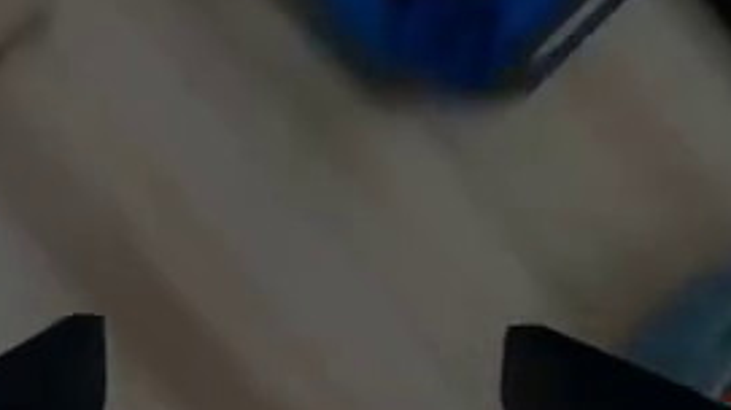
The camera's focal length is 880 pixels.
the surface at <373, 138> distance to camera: 35 centimetres.
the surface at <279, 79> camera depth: 34 centimetres.
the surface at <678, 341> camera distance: 35 centimetres.
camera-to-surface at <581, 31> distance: 35 centimetres.
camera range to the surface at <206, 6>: 34 centimetres.
